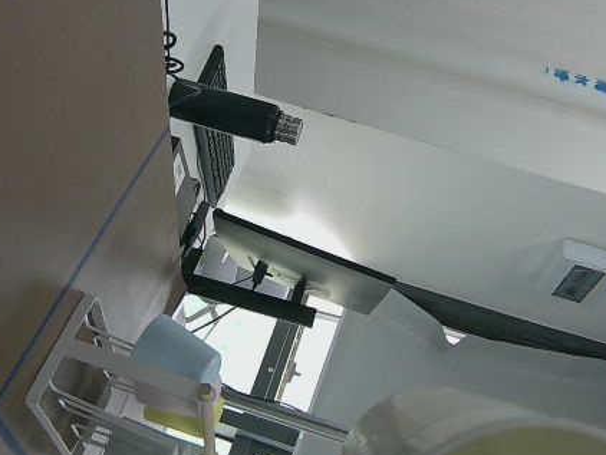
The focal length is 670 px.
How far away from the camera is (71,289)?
2.304 feet

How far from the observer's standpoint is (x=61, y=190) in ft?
2.004

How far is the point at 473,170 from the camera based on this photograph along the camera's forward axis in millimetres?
2457

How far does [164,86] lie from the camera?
2.573 ft

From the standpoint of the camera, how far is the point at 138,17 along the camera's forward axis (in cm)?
65.9

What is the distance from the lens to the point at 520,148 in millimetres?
2444

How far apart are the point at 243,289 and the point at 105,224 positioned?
23.48 inches

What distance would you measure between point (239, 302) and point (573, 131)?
173.1 cm

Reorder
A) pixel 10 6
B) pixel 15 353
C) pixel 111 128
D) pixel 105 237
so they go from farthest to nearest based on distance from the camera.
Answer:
1. pixel 105 237
2. pixel 111 128
3. pixel 15 353
4. pixel 10 6

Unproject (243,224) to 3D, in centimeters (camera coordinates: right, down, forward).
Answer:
(-9.6, -0.5, 107.7)

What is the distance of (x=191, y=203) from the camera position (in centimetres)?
121.0

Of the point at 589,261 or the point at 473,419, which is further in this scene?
the point at 589,261

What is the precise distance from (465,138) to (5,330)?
2093 mm

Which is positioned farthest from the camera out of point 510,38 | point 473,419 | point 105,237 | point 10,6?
point 510,38

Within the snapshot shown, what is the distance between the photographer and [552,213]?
2.511 metres

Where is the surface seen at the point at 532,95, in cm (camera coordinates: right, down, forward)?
(89.0, -51.4, 258.3)

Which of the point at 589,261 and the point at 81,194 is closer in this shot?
the point at 81,194

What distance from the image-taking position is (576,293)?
2.753 metres

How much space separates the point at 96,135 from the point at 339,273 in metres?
0.558

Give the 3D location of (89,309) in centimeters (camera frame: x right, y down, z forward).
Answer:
(-23.4, 9.0, 73.5)

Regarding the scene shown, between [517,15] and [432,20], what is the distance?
0.336 m

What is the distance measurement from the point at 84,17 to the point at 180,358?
364mm

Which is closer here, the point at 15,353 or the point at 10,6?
the point at 10,6
